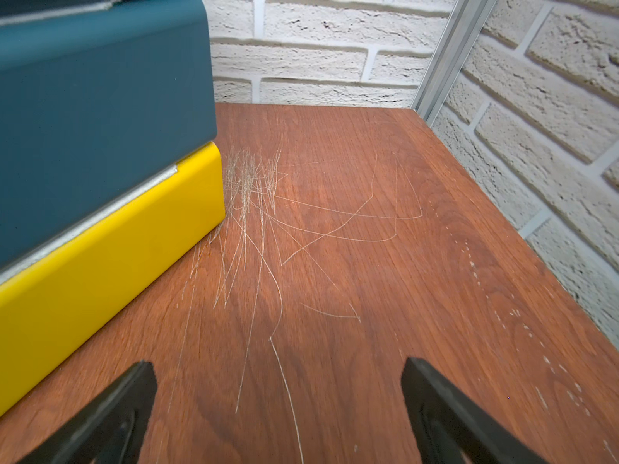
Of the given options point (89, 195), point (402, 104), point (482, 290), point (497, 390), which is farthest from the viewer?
point (402, 104)

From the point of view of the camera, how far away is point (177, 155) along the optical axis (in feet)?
0.423

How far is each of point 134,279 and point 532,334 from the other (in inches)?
10.43

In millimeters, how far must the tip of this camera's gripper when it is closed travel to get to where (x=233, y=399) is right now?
62

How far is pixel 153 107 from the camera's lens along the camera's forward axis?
0.343ft

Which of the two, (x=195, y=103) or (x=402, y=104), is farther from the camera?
(x=402, y=104)

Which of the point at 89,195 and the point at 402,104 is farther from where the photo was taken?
the point at 402,104

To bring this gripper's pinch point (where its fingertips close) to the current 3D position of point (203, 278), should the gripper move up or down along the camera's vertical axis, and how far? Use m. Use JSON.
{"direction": "up", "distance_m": 0.019}

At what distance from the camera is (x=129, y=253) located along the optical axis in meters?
0.126

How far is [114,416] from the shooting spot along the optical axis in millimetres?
67

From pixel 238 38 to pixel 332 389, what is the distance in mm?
380

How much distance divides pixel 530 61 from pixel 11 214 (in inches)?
17.95

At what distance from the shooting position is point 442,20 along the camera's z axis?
384mm

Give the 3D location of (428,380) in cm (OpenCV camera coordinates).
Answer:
(3.6, 4.2, 8.5)

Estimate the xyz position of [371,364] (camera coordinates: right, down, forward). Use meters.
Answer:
(0.036, 0.074, 0.162)

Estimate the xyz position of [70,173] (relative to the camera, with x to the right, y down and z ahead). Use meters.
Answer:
(-0.091, -0.021, 0.089)

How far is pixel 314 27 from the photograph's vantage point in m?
0.341

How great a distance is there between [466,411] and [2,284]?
15.6 cm

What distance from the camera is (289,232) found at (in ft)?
0.694

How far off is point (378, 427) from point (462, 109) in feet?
1.383

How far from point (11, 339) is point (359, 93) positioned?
0.458m

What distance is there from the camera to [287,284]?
18.3cm

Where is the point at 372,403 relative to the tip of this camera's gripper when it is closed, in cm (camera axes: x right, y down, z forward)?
(4.4, 3.9, 5.4)

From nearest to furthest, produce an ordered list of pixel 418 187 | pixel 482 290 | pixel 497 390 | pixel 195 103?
pixel 195 103
pixel 497 390
pixel 482 290
pixel 418 187

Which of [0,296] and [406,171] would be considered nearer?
[0,296]

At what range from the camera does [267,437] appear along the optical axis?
13.1 cm

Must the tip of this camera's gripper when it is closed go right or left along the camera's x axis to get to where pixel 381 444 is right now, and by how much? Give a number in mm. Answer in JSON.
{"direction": "right", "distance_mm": 46}
